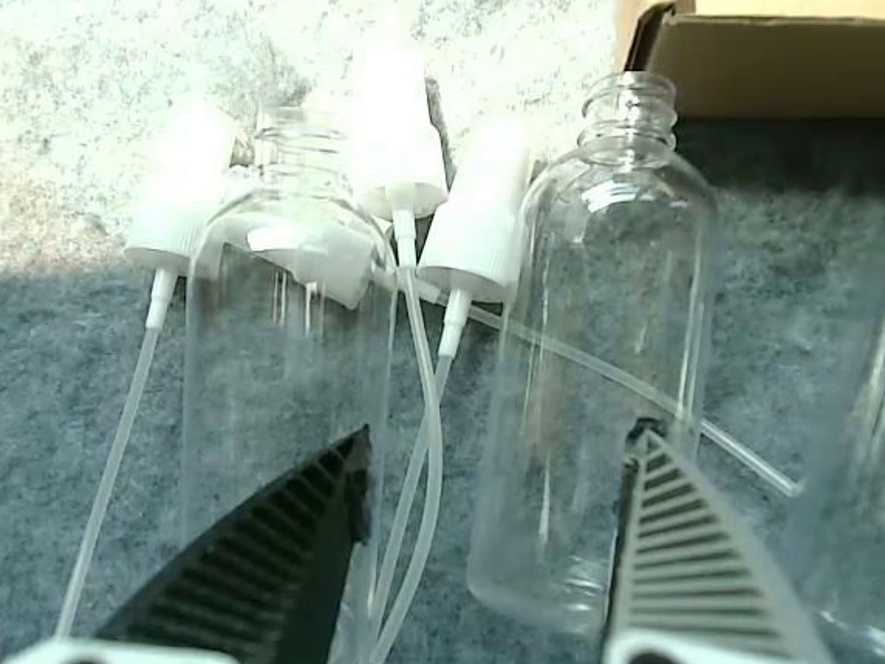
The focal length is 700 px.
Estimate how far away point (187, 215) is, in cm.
17.0
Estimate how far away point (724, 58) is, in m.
0.144
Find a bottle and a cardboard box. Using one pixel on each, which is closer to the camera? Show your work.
Bottle: at (618, 217), depth ≈ 17.2 cm
Cardboard box: at (749, 47), depth ≈ 13.9 cm
Compare the depths: 13.9 < 17.2
Closer to the camera: cardboard box
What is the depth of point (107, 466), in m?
0.185
